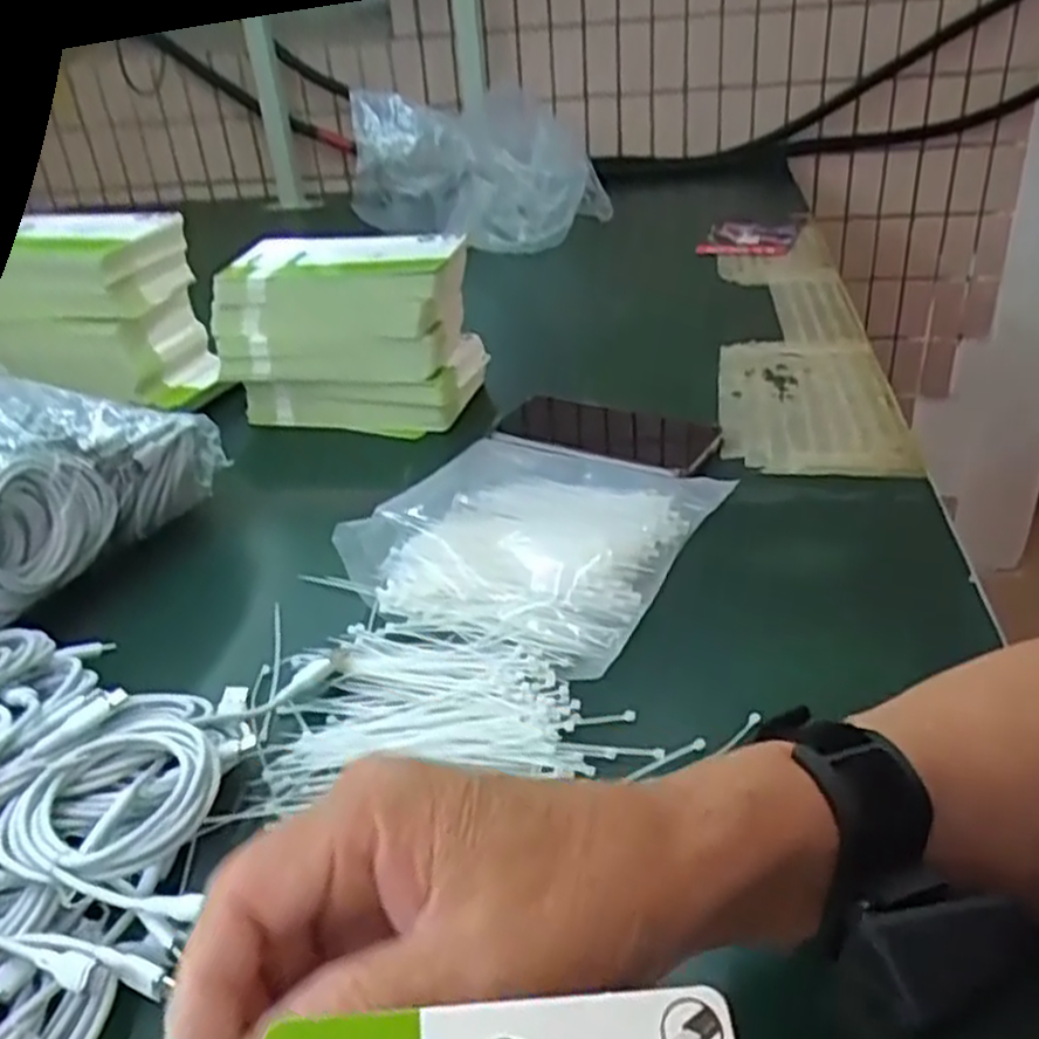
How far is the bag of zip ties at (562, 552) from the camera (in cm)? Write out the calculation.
Edges: (336, 525), (662, 586)
True size ≈ 20.3 cm
Size in the image = √((662 − 336)² + (586 − 525)²) = 332 px
Focal length ≈ 930 px
Distance = focal length × true size / size in the image = 930 × 20.3 / 332 = 56.9 cm
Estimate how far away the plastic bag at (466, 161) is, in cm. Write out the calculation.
Edges: (352, 199), (610, 199)
True size ≈ 29.6 cm
Size in the image = 610 − 352 = 258 px
Distance = focal length × true size / size in the image = 930 × 29.6 / 258 = 106.7 cm
